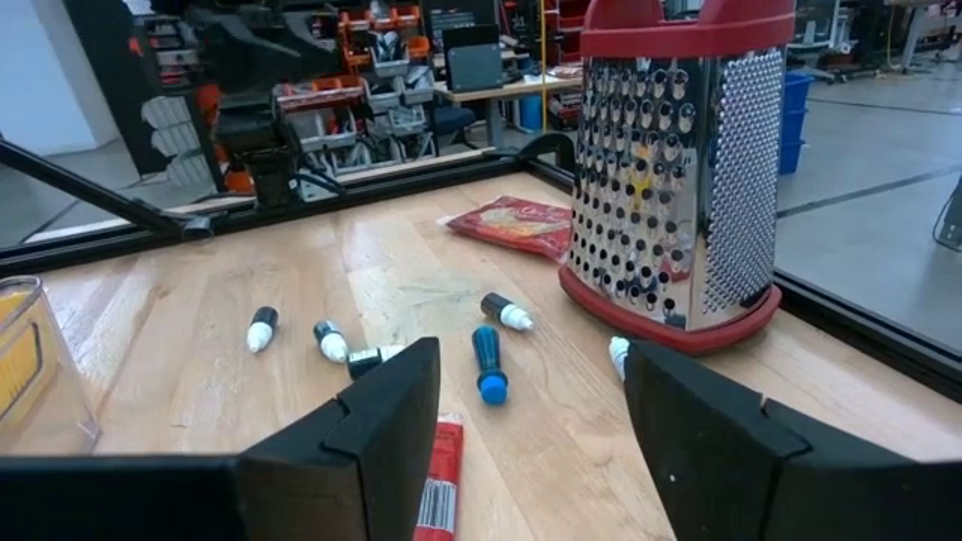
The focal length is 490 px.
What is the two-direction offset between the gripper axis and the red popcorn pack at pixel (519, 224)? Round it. right 3 cm and down 8 cm
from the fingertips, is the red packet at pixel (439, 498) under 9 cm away nope
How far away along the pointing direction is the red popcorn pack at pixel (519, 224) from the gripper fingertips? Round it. 42 cm
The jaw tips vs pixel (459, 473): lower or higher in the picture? higher
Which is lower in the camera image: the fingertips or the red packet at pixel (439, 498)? the red packet at pixel (439, 498)
